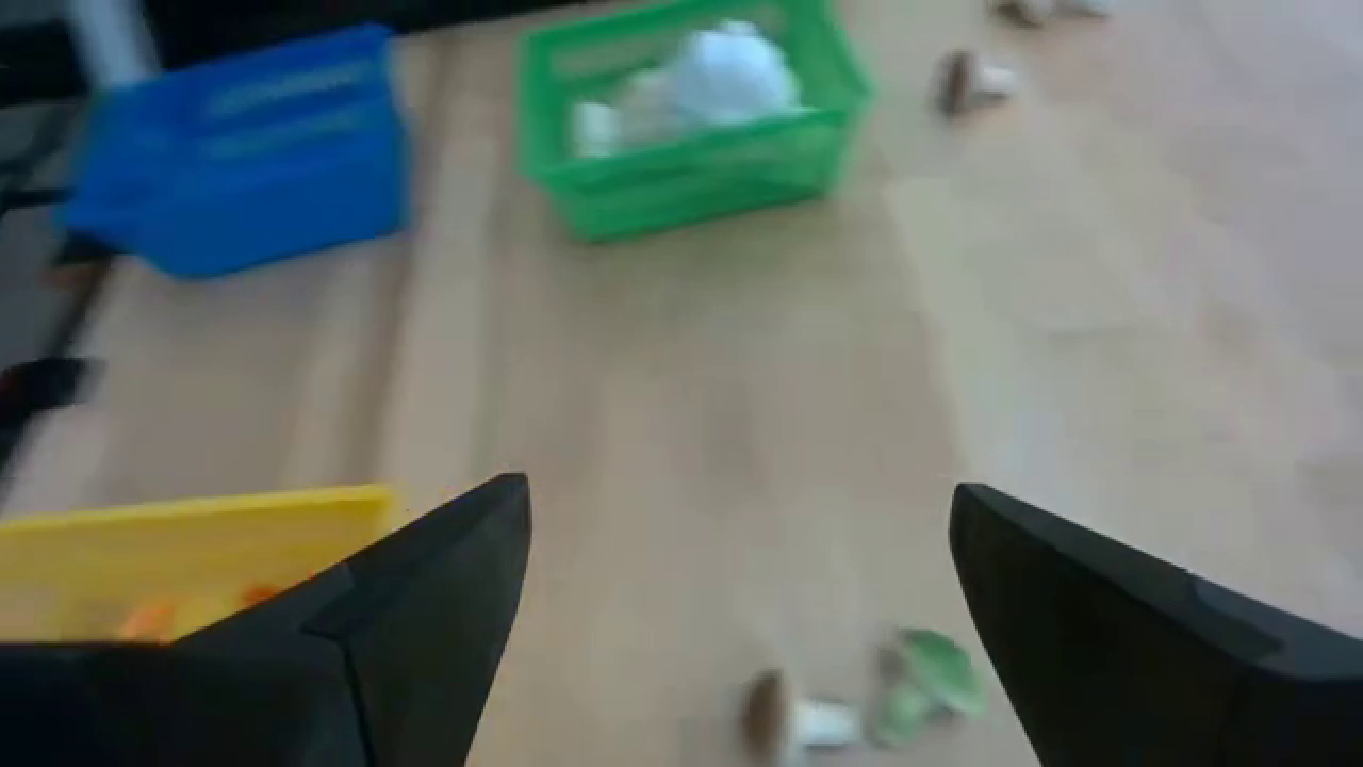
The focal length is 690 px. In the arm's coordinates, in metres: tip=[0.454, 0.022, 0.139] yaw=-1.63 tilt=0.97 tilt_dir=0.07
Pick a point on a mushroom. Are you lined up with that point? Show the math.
Mushroom: at (793, 723)
Where the gripper would land if lowered vertically: (798, 685)
Gap right in the picture ≈ -0.002 m
Gap up in the picture ≈ -0.015 m
Picture right, in the arm's axes = (cos(yaw), sin(yaw)) = (cos(-1.63), sin(-1.63)) = (-0.059, -0.998)
Picture up, in the arm's axes = (-sin(yaw), cos(yaw)) = (0.998, -0.059)
Move = gap right * picture right + gap up * picture up = -0.002 * (-0.059, -0.998) + (-0.015) * (0.998, -0.059) = (-0.015, 0.003) m
Target = tip + move = (0.454, 0.022) + (-0.015, 0.003) = (0.439, 0.025) m
Length of the move = sqrt((-0.015)^2 + 0.003^2) = 0.015 m
Lined up (within 0.02 m)? 0.015 < 0.02, so yes
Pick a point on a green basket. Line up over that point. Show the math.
Green basket: at (735, 169)
Where the gripper would land if lowered vertically: (798, 685)
Gap right in the picture ≈ -0.006 m
Gap up in the picture ≈ 0.208 m
Picture right, in the arm's axes = (cos(yaw), sin(yaw)) = (cos(-1.63), sin(-1.63)) = (-0.059, -0.998)
Picture up, in the arm's axes = (-sin(yaw), cos(yaw)) = (0.998, -0.059)
Move = gap right * picture right + gap up * picture up = -0.006 * (-0.059, -0.998) + 0.208 * (0.998, -0.059) = (0.208, -0.006) m
Target = tip + move = (0.454, 0.022) + (0.208, -0.006) = (0.662, 0.016) m
Length of the move = sqrt(0.208^2 + (-0.006)^2) = 0.208 m
Lined up already (within 0.02 m)? 0.208 >= 0.02, so no
